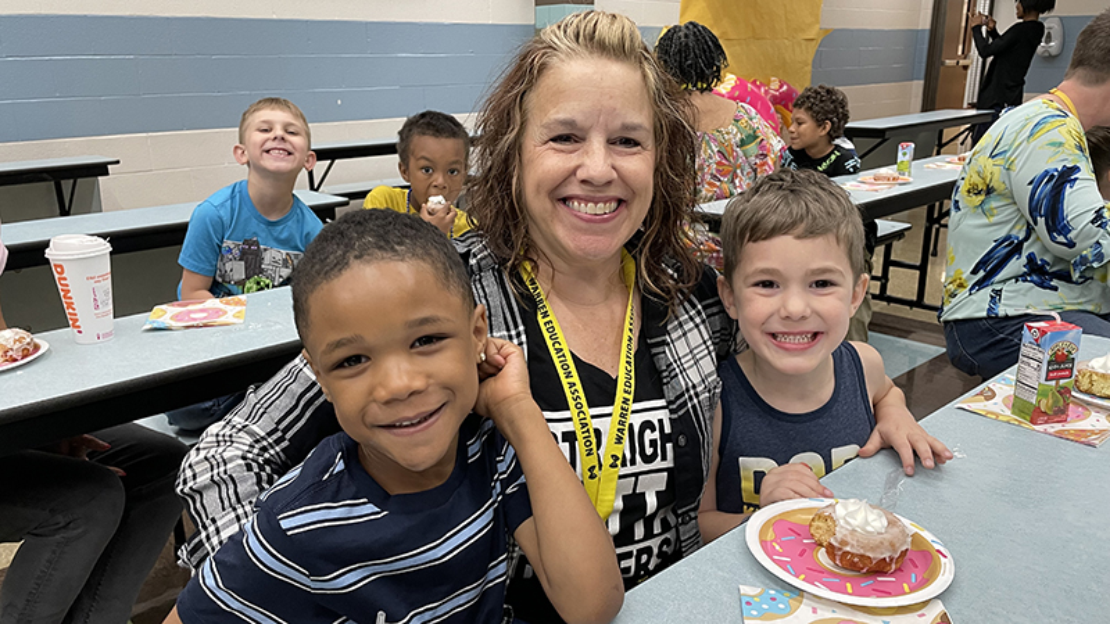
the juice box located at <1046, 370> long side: 115 mm.
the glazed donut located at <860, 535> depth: 852 mm.
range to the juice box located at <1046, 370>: 1126 mm.
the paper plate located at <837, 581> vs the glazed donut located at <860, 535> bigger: The paper plate.
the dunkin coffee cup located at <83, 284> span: 143 mm.
